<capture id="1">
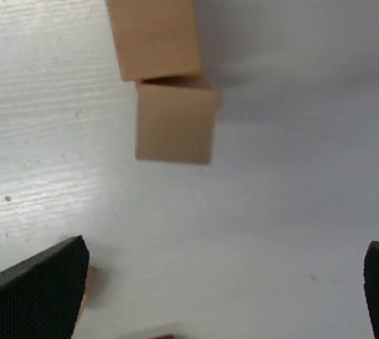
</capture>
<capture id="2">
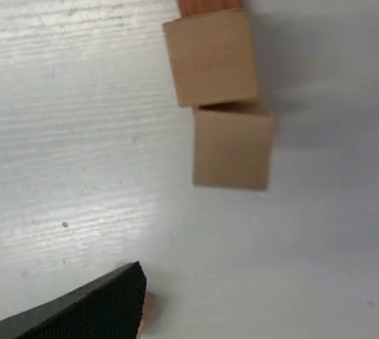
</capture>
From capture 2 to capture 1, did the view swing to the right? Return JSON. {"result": "yes"}
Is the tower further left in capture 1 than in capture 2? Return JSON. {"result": "yes"}
